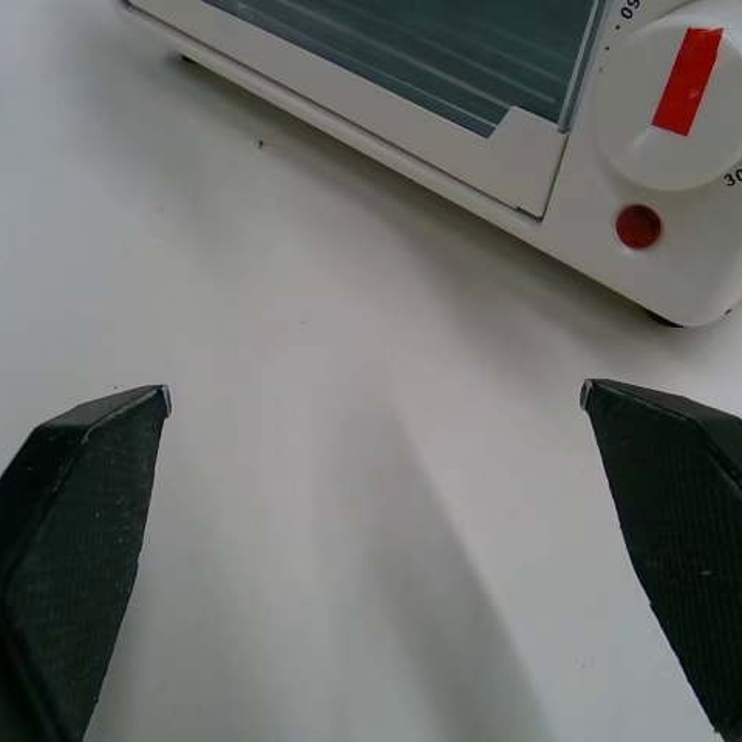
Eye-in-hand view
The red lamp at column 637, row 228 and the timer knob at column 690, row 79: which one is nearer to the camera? The timer knob.
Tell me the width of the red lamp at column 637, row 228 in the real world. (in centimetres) 1.2 centimetres.
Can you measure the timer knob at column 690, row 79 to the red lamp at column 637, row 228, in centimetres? 4.2 centimetres.
